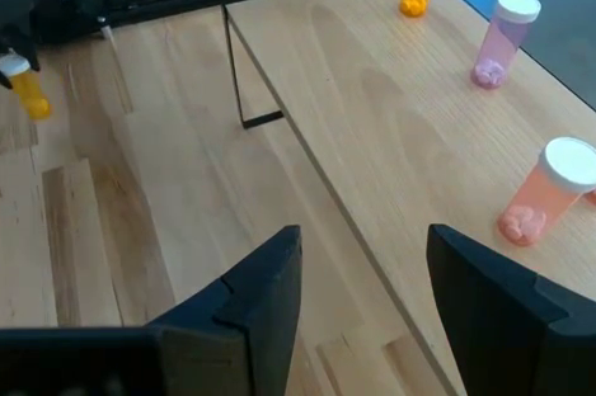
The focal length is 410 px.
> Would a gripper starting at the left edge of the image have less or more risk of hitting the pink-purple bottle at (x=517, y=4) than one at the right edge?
less
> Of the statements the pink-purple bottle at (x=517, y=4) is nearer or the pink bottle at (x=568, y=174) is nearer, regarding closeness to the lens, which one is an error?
the pink-purple bottle is nearer
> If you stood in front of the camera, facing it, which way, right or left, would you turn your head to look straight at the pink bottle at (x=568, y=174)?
left
